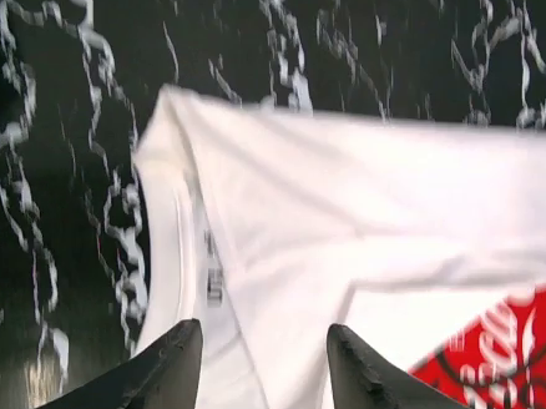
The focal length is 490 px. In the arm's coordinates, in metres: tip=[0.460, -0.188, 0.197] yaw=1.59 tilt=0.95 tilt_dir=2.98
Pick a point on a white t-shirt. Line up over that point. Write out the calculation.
White t-shirt: at (399, 231)
Going straight down, the gripper lands at: (197, 316)
Gap right in the picture ≈ 0.144 m
Gap up in the picture ≈ 0.064 m
Picture right, in the arm's axes = (cos(yaw), sin(yaw)) = (cos(1.59), sin(1.59)) = (-0.019, 1.000)
Picture up, in the arm's axes = (-sin(yaw), cos(yaw)) = (-1.000, -0.019)
Move = gap right × picture right + gap up × picture up = 0.144 × (-0.019, 1.000) + 0.064 × (-1.000, -0.019) = (-0.067, 0.143) m
Target = tip + move = (0.460, -0.188) + (-0.067, 0.143) = (0.393, -0.045) m
Distance to move = √((-0.067)² + 0.143²) = 0.158 m
Lined up to begin with (within 0.02 m)? 0.158 ≥ 0.02, so no
